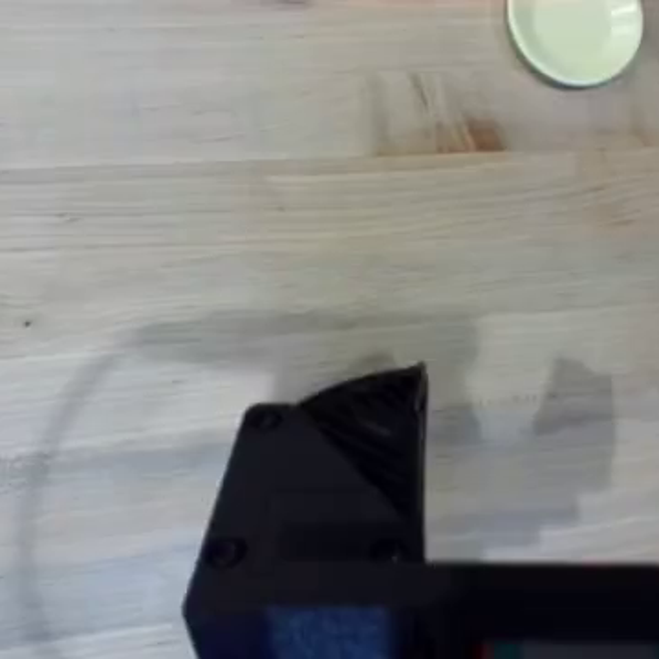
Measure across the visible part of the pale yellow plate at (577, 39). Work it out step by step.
Real span: about 7.5 cm
Opposite edges: (511, 44), (639, 44)
Span in the image = 639 - 511 = 128 px
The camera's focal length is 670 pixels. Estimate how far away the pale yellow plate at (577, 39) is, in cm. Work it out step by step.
Depth = focal length * real span / span in the image = 670 * 7.5 / 128 = 39.3 cm
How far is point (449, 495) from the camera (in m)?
0.360
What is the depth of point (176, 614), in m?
0.331
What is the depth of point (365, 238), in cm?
35.6
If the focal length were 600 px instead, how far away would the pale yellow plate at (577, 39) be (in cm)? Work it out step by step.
Depth = focal length * real span / span in the image = 600 * 7.5 / 128 = 35.2 cm
